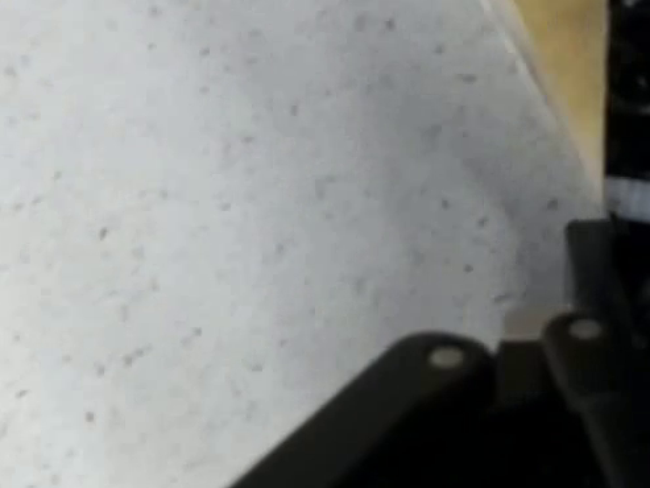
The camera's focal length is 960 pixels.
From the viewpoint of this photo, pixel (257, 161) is 0.214 meters away.
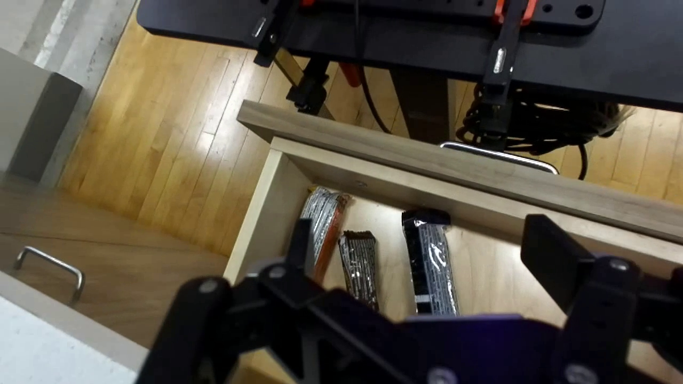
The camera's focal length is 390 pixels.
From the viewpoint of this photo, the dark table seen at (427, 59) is 0.332 meters away.
